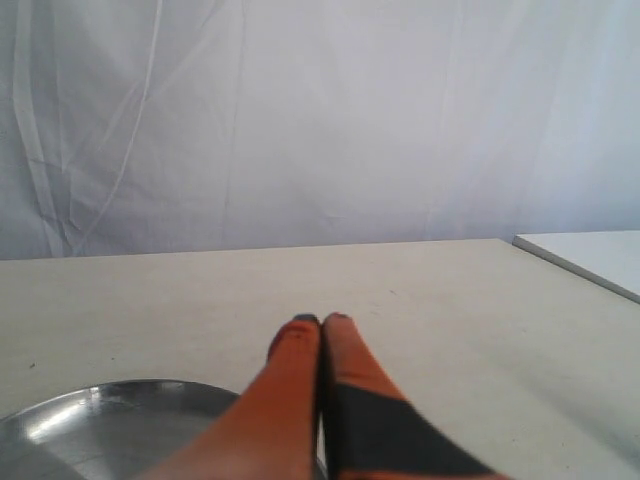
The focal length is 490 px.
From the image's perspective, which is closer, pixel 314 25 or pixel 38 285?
pixel 38 285

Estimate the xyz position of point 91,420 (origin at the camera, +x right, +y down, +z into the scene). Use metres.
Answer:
(-0.149, 0.134, 0.328)

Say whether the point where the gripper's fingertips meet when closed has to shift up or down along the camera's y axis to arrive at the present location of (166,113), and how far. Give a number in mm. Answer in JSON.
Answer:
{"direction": "up", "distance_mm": 165}

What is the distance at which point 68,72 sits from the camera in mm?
574

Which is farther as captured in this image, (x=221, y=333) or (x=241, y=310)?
(x=241, y=310)

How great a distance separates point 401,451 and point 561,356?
546 mm

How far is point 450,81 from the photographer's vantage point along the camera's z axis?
0.769 meters

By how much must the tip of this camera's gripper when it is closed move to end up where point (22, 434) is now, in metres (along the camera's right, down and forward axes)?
(-0.182, 0.100, 0.182)

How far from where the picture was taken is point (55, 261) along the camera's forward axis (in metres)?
0.536

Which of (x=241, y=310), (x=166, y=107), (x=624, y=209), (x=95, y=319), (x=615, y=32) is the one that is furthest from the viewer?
(x=624, y=209)

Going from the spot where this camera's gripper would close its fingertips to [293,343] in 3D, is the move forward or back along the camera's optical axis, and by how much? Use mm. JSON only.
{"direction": "back", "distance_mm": 21}

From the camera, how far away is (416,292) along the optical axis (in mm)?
625

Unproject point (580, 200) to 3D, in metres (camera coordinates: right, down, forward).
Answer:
(0.508, -0.032, 0.964)

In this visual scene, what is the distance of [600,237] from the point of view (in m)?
0.976

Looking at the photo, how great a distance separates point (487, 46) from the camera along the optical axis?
76.5 centimetres

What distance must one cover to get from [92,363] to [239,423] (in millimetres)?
370

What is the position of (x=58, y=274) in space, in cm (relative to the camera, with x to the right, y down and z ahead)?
(-26.6, 5.9, 50.9)

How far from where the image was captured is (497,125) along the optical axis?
830 millimetres

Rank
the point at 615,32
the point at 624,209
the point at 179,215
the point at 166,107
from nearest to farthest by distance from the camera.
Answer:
the point at 166,107, the point at 179,215, the point at 615,32, the point at 624,209

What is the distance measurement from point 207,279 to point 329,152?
0.290 m

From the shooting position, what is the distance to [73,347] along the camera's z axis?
405 mm

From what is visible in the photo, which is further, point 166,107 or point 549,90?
point 549,90

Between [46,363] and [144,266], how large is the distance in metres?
0.187

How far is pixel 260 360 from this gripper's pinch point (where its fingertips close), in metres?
0.330

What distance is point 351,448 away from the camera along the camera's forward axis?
0.066m

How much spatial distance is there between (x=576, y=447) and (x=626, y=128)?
0.733m

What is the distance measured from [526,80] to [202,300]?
2.066ft
